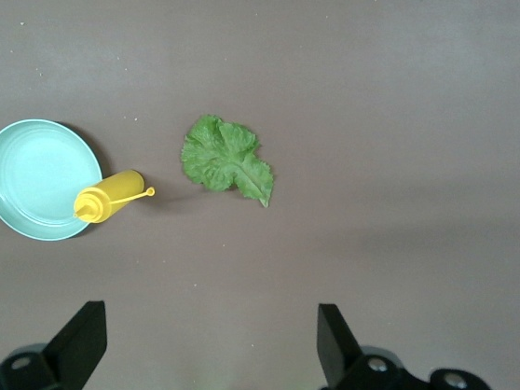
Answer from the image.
Q: Which way would a fan aimed from the yellow squeeze bottle near (x=108, y=196) at the green lettuce leaf push the air, left or right as seen by the camera? Return JSON.
A: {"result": "right"}
Q: Which way, left or right, would the yellow squeeze bottle near (x=108, y=196) travel in the picture if someone kicked it straight at the green lettuce leaf? Return JSON.
A: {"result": "right"}
